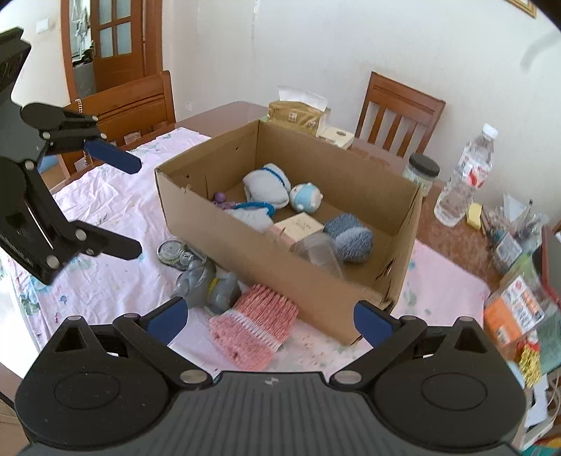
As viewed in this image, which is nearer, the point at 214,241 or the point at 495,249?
the point at 214,241

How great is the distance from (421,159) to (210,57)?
1653 millimetres

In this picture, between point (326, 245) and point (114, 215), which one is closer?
point (326, 245)

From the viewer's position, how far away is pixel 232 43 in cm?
130.2

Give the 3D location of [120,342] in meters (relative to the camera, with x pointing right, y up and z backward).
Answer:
(-0.052, -0.035, -0.074)

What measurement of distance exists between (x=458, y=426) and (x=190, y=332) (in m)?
0.268

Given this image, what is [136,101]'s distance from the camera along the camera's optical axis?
587 millimetres

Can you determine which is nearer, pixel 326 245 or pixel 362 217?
pixel 326 245

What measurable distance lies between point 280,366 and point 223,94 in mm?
1794

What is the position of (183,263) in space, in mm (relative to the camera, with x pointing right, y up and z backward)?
(-111, -29, -316)

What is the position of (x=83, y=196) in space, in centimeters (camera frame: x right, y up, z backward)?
(-34.8, 8.2, -38.9)

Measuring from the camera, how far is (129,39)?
4.686ft

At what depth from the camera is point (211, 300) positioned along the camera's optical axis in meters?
0.262

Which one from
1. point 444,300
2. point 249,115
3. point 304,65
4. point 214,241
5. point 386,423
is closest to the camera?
point 386,423

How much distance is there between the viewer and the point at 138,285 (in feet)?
0.953

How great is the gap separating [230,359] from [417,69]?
1.317 metres

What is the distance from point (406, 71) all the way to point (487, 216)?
0.856m

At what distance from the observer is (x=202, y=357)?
243 mm

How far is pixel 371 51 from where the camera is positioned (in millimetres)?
946

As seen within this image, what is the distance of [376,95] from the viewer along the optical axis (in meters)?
1.044

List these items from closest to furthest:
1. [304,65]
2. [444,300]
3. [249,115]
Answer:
[444,300] → [249,115] → [304,65]

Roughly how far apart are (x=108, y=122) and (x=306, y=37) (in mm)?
1108

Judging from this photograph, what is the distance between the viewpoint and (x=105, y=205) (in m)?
0.377
